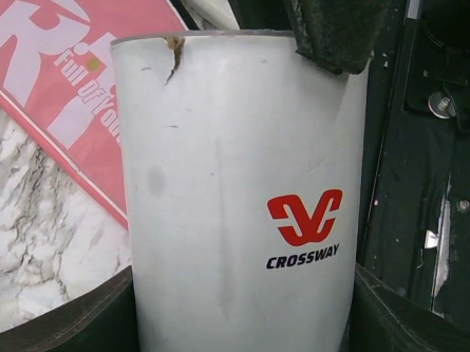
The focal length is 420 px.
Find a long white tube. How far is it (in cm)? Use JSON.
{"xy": [243, 224], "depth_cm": 8.7}
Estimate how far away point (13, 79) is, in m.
0.362
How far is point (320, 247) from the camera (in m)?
0.095
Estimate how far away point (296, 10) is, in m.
0.075
